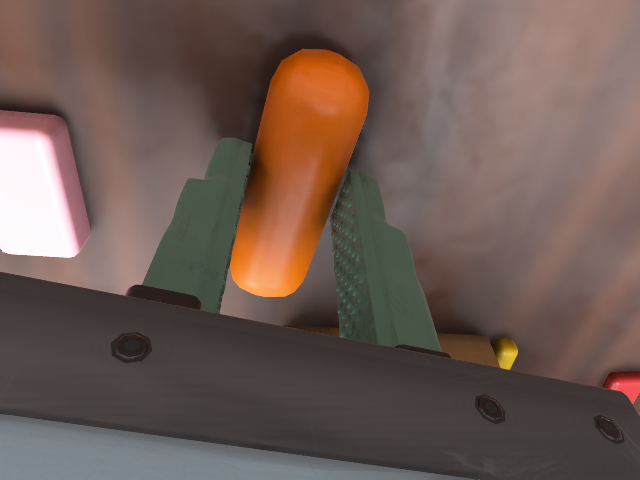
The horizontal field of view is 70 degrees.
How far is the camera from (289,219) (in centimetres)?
14.5

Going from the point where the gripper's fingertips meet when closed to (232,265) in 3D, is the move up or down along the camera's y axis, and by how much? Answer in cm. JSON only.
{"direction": "down", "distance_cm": 2.8}

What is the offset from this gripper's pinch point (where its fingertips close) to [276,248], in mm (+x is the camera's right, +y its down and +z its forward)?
(-6, 22, 0)

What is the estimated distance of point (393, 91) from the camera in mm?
152

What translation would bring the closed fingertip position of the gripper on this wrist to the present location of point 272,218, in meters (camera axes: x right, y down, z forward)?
(-0.006, 0.012, -0.006)

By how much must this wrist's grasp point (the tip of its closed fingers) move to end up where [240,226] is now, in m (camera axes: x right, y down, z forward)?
(-0.018, 0.014, 0.003)

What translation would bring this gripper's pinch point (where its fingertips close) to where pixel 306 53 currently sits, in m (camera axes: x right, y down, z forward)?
(0.005, -0.033, -0.024)

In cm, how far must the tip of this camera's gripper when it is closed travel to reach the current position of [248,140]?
2.5

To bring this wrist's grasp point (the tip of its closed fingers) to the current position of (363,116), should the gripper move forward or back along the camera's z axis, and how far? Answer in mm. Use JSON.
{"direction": "back", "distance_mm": 19}

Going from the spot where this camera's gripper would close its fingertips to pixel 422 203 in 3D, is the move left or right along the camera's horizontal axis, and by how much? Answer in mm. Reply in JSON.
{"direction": "right", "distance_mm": 48}

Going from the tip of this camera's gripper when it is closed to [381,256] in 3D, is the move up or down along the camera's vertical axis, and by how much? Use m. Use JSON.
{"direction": "down", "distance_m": 0.023}

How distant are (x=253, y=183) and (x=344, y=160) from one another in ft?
0.096

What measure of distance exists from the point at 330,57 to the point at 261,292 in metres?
0.082

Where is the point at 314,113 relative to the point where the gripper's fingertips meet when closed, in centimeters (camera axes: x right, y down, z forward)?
(0.7, -1.5, -2.7)

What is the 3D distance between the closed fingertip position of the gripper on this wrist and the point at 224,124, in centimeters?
3.2

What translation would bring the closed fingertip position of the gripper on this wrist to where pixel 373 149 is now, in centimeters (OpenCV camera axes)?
(2.8, -1.3, 1.3)

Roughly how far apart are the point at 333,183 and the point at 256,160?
0.025 m

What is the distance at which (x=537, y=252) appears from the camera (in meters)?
0.194

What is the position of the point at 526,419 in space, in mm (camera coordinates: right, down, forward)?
(30, 26, 68)

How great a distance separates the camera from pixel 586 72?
0.494ft
